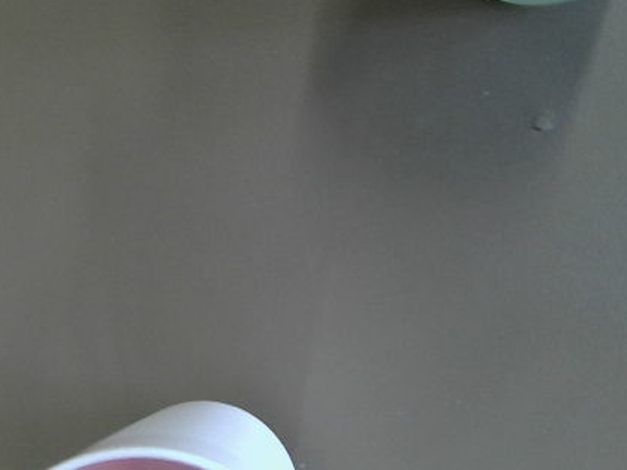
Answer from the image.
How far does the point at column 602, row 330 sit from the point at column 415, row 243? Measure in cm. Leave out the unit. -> 6.2
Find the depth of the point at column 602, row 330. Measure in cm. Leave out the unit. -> 21.8
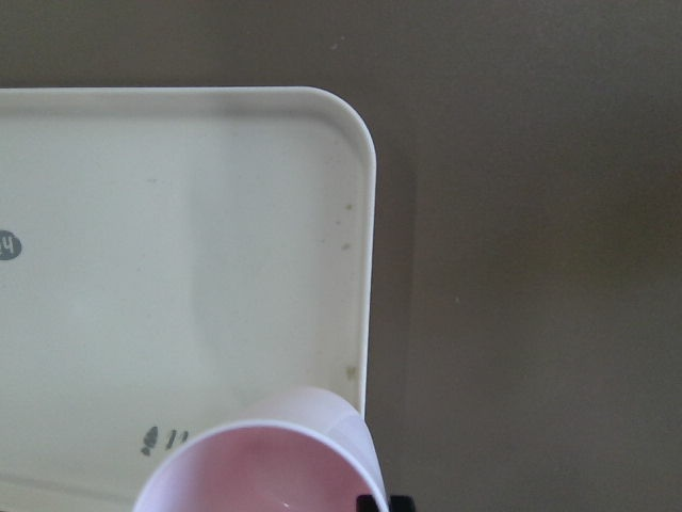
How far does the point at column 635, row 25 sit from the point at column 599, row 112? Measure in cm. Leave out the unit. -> 3.7
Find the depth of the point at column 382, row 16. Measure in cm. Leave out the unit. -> 21.8
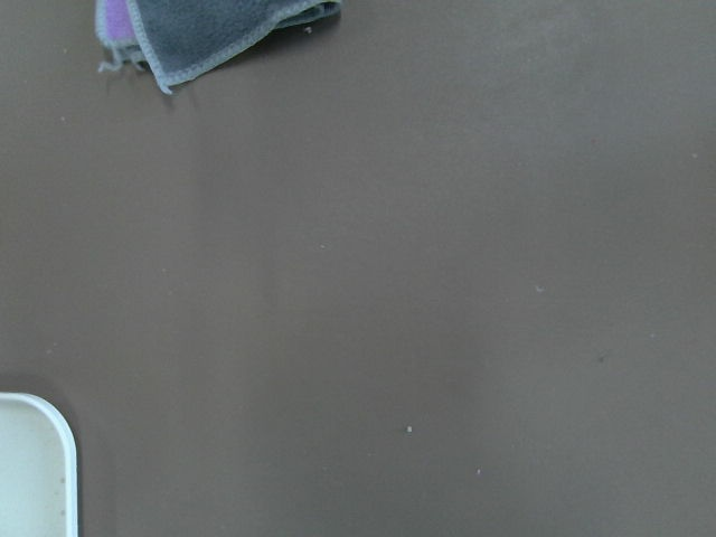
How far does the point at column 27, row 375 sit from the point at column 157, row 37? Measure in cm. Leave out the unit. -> 20.3
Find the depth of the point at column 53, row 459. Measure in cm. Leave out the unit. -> 29.4
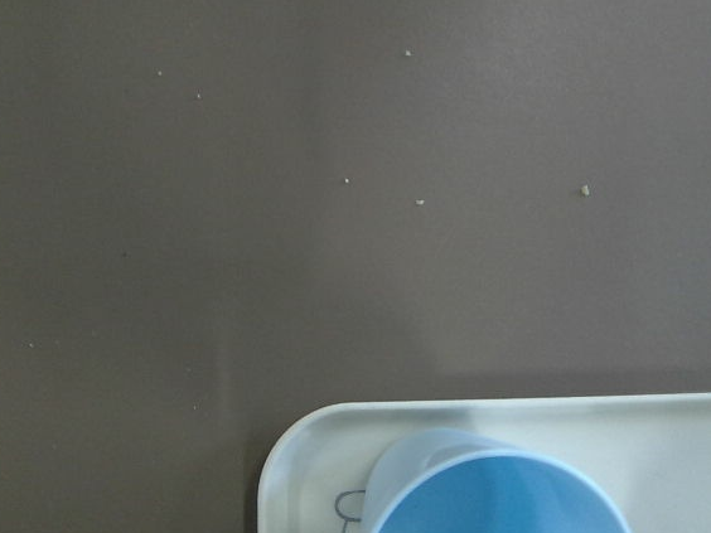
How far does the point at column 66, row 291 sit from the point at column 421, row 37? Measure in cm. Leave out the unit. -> 17.6
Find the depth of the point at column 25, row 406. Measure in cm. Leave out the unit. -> 22.2
